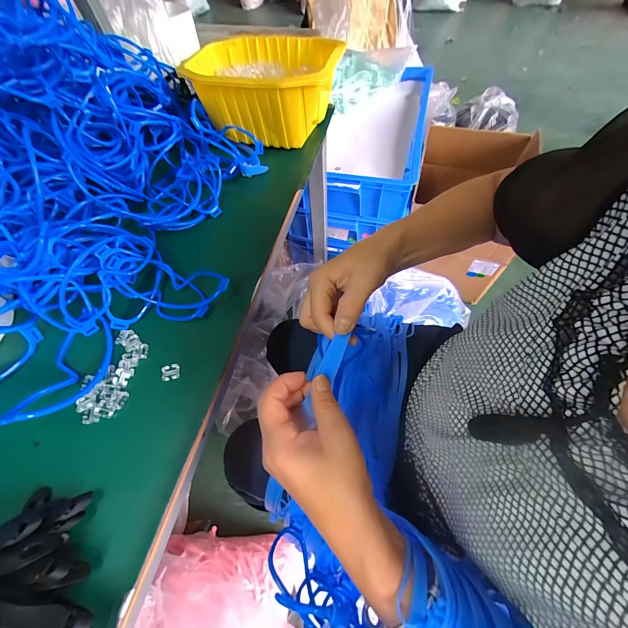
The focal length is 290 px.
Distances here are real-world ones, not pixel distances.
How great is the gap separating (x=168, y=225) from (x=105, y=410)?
0.835ft

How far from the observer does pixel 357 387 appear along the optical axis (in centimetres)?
43.9

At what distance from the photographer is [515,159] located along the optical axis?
1090mm

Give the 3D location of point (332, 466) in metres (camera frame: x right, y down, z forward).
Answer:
(0.013, 0.101, 0.191)

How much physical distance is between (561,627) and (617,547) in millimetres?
87

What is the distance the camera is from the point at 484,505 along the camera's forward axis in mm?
242

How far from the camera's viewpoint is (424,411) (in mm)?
351

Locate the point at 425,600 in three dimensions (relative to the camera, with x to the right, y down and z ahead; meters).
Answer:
(0.070, 0.180, 0.181)

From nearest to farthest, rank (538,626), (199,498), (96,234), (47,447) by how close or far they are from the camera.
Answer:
(538,626)
(47,447)
(96,234)
(199,498)

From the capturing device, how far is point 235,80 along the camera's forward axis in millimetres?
431

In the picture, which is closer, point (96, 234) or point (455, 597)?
point (455, 597)

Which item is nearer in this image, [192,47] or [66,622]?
[66,622]

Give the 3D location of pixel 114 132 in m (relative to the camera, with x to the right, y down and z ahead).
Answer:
(-0.301, -0.274, 0.436)

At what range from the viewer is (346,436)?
0.20 meters

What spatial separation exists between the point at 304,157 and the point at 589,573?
1.938ft

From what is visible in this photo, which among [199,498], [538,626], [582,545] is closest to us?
[582,545]

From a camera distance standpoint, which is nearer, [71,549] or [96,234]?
[71,549]

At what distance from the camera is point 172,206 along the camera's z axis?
1.500 ft

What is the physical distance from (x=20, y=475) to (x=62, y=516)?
0.08 metres

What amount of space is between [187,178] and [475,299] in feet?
3.62

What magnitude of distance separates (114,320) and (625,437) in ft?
1.52

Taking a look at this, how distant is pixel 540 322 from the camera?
9.35 inches

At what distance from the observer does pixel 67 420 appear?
31.0 centimetres
